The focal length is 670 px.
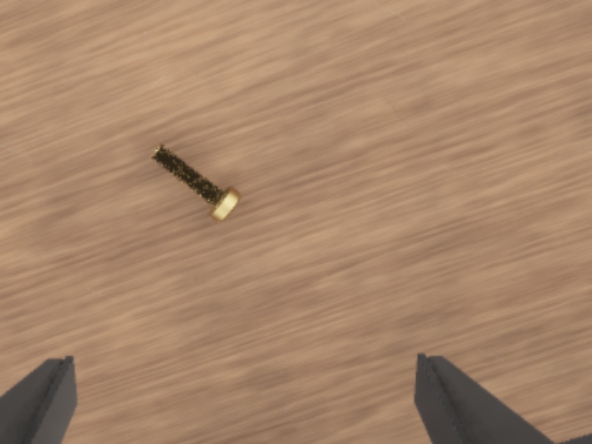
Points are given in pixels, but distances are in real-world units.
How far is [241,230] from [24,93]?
0.15 metres

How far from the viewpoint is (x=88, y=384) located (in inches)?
17.78

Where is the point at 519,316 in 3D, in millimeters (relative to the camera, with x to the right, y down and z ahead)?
(146, 62, 458)

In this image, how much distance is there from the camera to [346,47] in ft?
1.29

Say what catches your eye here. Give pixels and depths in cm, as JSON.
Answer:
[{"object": "bolt", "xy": [198, 185], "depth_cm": 39.7}]

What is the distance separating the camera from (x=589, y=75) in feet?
1.34

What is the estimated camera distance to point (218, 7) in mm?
380

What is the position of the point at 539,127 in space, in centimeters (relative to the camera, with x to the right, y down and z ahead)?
(14.6, -5.7, 41.7)

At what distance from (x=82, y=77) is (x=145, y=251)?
0.376 feet

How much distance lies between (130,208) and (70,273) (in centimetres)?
6.0

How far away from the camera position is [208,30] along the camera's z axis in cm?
38.3

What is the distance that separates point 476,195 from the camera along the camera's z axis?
1.406 ft

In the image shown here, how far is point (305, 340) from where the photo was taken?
1.484 ft

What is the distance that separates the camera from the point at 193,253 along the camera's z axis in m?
0.43
